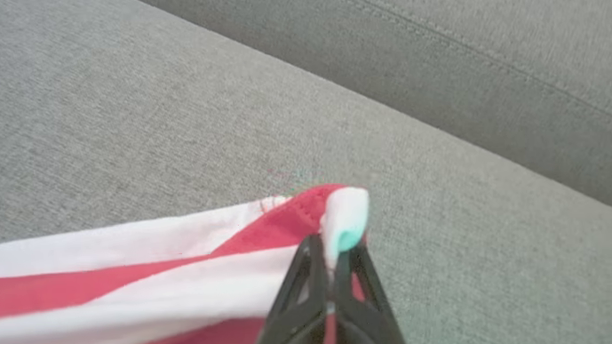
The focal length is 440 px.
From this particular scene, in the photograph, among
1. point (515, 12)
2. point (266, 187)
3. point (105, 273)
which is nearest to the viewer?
point (105, 273)

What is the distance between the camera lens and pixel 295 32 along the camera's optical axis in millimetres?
338

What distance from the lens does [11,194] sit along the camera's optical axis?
0.142 metres

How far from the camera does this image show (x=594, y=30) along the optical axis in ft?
1.035

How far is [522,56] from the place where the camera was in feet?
1.009

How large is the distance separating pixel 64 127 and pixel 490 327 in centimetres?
17.3

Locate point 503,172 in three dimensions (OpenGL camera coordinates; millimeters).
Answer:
(98, 0, -212)

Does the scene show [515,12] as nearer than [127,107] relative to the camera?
No

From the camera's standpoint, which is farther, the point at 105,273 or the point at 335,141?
the point at 335,141

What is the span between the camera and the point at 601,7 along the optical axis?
32.6cm

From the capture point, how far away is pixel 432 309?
15.2 cm

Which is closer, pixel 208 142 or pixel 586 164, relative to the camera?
pixel 208 142

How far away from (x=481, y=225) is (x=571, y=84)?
184 millimetres

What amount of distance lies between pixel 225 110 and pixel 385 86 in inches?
6.89

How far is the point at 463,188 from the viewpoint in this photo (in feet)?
0.649

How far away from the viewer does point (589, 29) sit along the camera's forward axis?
31.5cm

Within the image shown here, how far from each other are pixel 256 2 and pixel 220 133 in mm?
188

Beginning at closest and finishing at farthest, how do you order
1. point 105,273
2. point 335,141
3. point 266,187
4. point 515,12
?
1. point 105,273
2. point 266,187
3. point 335,141
4. point 515,12

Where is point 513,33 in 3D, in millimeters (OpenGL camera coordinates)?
(147, 98, -310)

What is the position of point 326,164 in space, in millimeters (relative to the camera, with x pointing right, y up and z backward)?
(9, 3, -187)

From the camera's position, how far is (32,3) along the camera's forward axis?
8.39 inches

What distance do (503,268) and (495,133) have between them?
183 millimetres

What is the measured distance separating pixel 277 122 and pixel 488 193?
10.2cm
